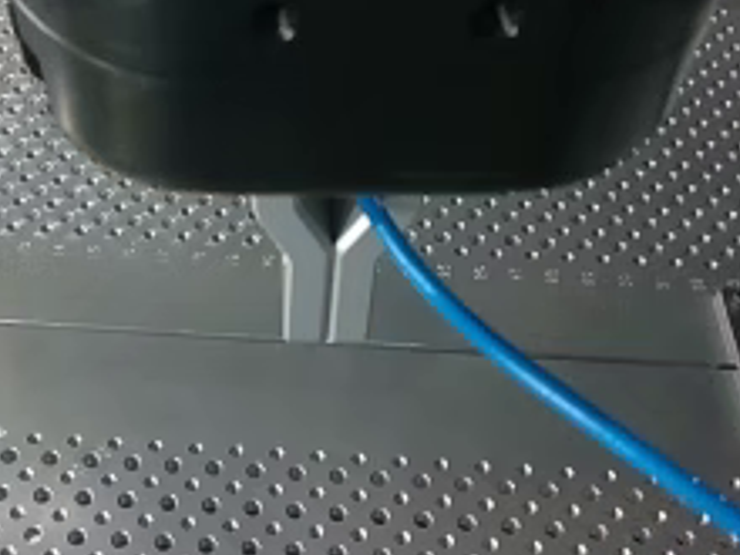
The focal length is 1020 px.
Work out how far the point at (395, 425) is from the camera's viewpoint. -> From the viewpoint of this photo, the point at (395, 425) is 516 mm away.
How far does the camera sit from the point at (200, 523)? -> Along the camera's viewing axis, the point at (200, 523) is 470 mm out.
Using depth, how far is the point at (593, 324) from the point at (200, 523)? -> Going straight from the point at (593, 324) to the point at (200, 523) covers 240 mm.
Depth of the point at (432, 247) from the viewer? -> Looking through the camera, the point at (432, 247) is about 596 mm away.
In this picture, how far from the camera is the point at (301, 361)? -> The range from the camera to the point at (301, 361) is 534 mm.
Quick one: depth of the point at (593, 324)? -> Seen from the camera, the point at (593, 324) lies at a depth of 572 mm.
